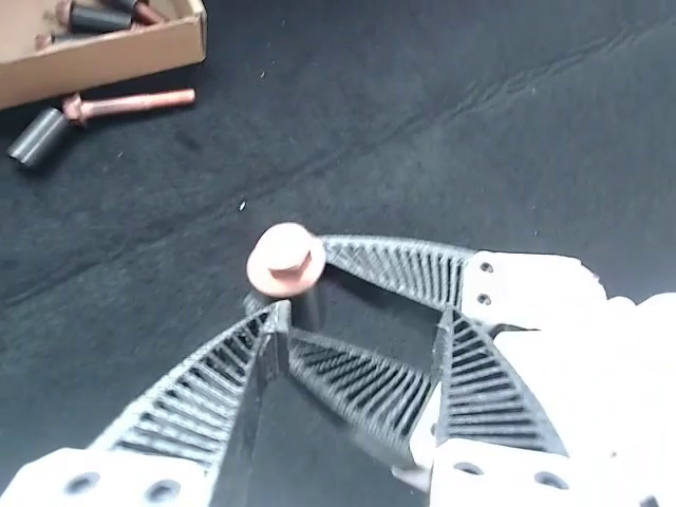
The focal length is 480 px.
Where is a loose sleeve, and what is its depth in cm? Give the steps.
Location: (39, 136)
Endpoints: (17, 161), (62, 113)
Size in pixels = √((62 - 17)² + (161 - 113)²) = 66 px
Real size ≈ 3.8 cm
Depth = focal length × real size / size in pixels = 480 × 3.8 / 66 = 27.6 cm
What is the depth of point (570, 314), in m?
0.13
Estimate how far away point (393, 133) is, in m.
0.34
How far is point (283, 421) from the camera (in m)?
0.26
